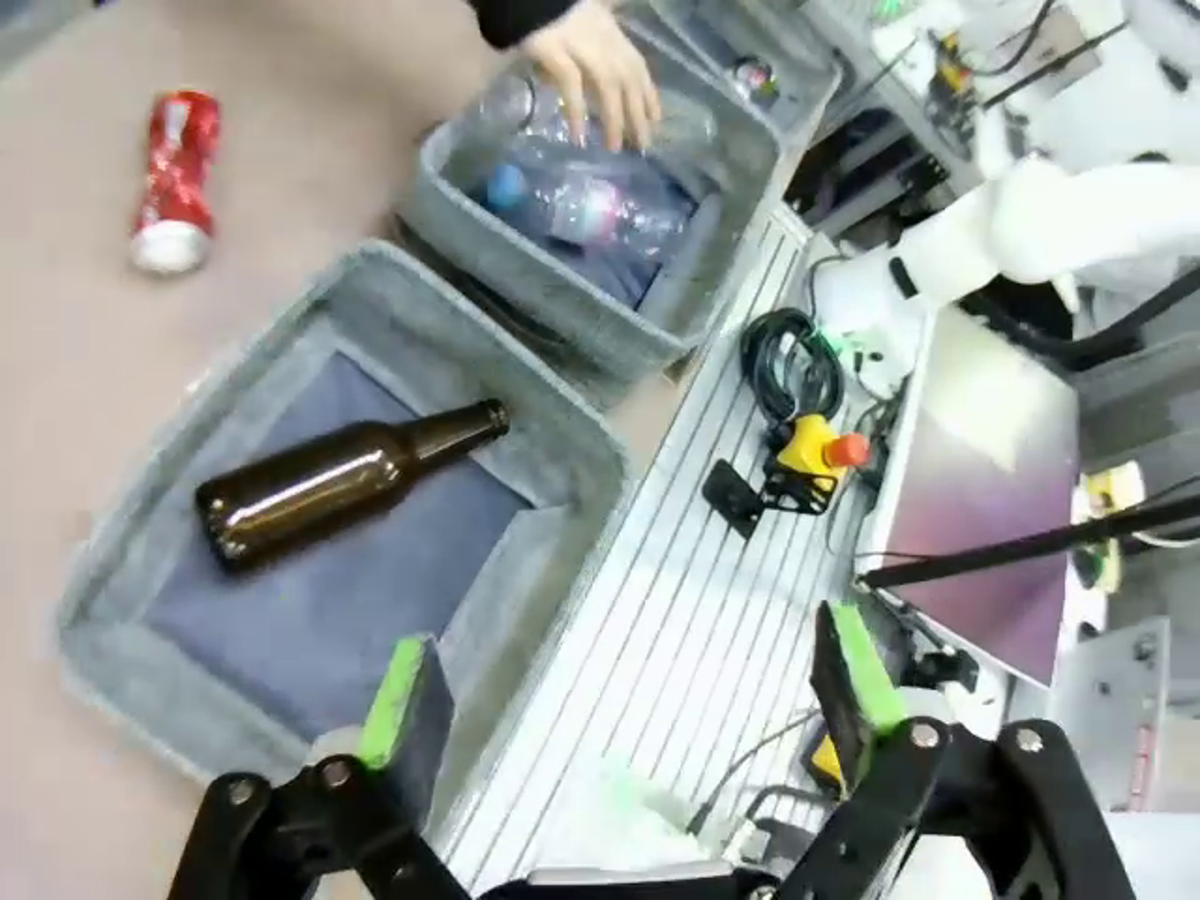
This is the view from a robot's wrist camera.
Suppose the brown bottle @ (285,501) gets bumped leftward in the photo. Does that move it toward the centre? No
If this photo were mirrored side-to-side, on which side of centre would the brown bottle @ (285,501) be: left or right? Right
